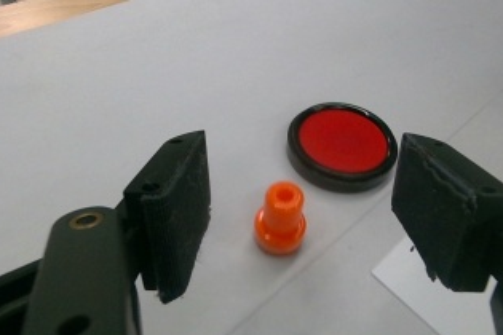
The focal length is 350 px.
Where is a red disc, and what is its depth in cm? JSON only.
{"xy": [344, 141], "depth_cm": 21.4}
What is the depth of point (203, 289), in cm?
16.1
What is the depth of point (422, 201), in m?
0.101
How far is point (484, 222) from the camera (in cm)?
8.1
